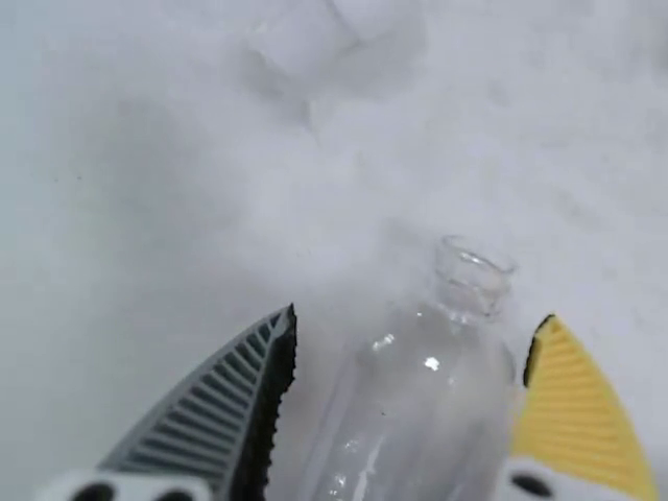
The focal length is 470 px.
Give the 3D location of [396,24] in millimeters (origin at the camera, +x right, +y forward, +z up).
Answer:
(15, 120, 58)

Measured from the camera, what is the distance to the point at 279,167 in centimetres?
14.1

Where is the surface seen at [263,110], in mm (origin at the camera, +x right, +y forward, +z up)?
(-21, 137, 41)

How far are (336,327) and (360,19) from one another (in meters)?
0.089

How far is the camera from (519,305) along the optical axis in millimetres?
131

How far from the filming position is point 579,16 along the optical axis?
10.8 centimetres

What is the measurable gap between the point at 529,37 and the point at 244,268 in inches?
4.10

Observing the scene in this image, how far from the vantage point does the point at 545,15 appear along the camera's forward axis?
0.361 ft

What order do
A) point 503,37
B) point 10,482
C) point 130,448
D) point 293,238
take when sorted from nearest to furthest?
1. point 130,448
2. point 503,37
3. point 293,238
4. point 10,482

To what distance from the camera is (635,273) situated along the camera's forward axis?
4.71 inches

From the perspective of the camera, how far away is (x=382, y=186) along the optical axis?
0.133 metres

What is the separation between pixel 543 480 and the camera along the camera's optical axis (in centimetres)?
7.5

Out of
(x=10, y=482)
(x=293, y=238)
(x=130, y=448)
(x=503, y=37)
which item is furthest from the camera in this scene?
(x=10, y=482)

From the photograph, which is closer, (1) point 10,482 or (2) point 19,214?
(2) point 19,214

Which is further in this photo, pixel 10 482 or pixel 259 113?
pixel 10 482

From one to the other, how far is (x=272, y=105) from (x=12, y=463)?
0.220m

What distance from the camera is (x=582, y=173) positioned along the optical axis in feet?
0.385

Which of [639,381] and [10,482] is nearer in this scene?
[639,381]

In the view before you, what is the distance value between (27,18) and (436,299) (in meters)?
0.160

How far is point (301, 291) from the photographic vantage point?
0.495 feet

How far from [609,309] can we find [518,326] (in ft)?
0.075

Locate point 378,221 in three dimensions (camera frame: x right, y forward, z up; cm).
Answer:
(1.2, 13.7, 0.9)

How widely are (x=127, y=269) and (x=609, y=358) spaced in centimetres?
15.7
